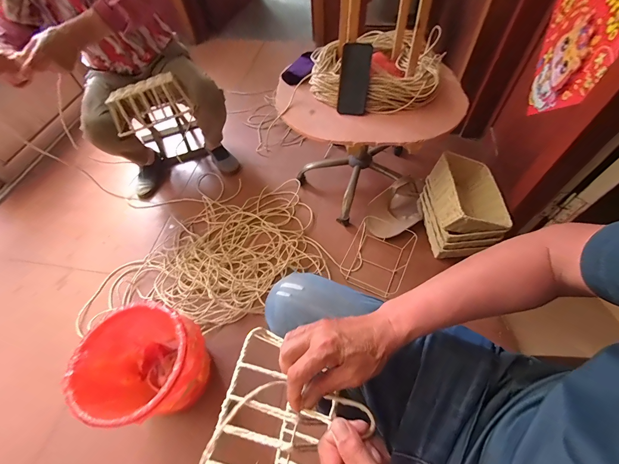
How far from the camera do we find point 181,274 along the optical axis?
0.98m

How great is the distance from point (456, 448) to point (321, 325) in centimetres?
21.6

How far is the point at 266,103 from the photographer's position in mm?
1480

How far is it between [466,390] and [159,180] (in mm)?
1317

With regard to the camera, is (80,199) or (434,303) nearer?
(434,303)

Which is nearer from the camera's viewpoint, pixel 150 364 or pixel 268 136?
pixel 150 364

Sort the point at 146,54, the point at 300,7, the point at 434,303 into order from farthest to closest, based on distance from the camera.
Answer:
the point at 300,7 > the point at 146,54 > the point at 434,303

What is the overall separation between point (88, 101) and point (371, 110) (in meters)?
0.88

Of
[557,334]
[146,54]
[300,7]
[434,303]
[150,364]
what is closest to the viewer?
[434,303]

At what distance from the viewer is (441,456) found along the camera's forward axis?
0.34 meters

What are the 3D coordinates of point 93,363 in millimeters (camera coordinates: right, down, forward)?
(-493, 300, 652)

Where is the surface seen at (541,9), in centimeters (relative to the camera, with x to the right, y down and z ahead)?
(67.3, -64.6, 82.5)

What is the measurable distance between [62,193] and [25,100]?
439 mm

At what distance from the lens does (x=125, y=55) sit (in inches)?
37.35

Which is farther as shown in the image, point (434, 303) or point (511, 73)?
point (511, 73)

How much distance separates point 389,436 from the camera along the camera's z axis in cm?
39.6

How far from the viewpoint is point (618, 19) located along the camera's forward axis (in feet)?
1.99

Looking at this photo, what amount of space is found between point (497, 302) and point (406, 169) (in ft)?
3.27

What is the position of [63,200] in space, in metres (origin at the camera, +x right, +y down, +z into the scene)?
(-1.033, -0.133, 1.197)

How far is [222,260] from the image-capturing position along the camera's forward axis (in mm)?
996

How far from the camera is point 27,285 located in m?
1.03

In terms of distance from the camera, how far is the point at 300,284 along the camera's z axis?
457 millimetres

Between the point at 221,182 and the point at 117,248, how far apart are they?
18.53 inches
